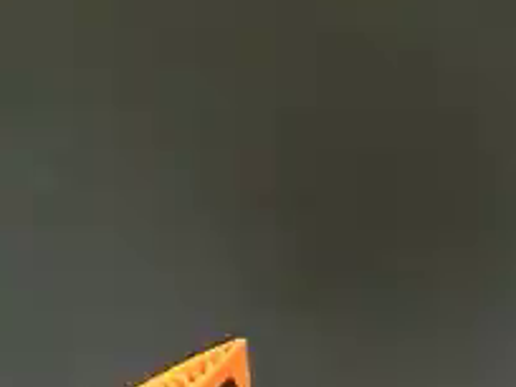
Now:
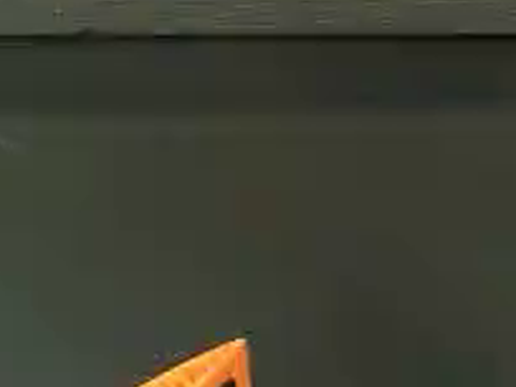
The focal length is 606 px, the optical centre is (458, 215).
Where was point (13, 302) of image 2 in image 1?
out of view
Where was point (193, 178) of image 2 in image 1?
out of view
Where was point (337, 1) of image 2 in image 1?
out of view
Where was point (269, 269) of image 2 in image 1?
out of view
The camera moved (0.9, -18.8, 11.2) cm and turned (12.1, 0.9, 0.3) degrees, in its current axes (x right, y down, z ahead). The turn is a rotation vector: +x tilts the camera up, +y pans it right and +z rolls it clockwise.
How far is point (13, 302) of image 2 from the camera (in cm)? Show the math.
Same point in image 1: out of view, so can't triangulate
Estimated depth ≈ 23.1 cm
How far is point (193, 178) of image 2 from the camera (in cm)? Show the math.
Same point in image 1: out of view, so can't triangulate
Estimated depth ≈ 21.9 cm
